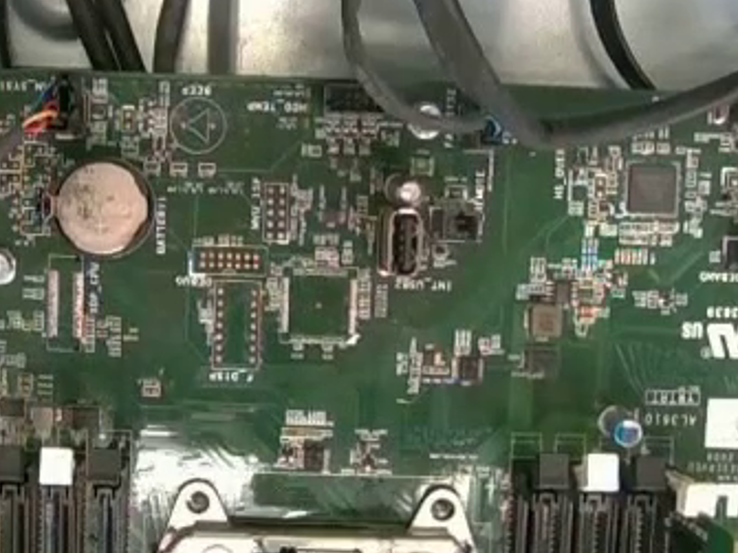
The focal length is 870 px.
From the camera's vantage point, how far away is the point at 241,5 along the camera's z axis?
0.206 m

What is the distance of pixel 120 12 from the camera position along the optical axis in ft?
0.647

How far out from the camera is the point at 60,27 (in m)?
0.201

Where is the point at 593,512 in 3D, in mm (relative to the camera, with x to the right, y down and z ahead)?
(50, 53, 205)

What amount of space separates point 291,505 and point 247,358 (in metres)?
0.036

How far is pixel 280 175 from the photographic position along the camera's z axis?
196mm

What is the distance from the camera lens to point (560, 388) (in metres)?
0.208

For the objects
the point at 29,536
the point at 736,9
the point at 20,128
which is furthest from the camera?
the point at 736,9

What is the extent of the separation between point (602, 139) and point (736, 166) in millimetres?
37

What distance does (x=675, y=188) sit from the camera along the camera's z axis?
207mm

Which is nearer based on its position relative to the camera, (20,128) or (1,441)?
(20,128)

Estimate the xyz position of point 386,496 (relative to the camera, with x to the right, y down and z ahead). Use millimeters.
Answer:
(4, 51, 205)

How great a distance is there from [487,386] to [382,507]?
0.122 ft

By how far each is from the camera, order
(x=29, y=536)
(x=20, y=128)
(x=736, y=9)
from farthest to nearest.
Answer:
(x=736, y=9)
(x=29, y=536)
(x=20, y=128)

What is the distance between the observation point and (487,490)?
20.8cm

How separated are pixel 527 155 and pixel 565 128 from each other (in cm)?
1.6

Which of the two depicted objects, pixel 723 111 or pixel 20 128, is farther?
pixel 723 111

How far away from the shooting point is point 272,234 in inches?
7.74

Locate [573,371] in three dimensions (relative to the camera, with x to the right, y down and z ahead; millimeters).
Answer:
(46, 22, 208)

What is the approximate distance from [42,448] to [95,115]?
0.074 metres

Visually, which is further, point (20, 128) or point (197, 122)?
point (197, 122)

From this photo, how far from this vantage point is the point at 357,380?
0.202 metres

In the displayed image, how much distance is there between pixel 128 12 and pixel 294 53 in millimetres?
41
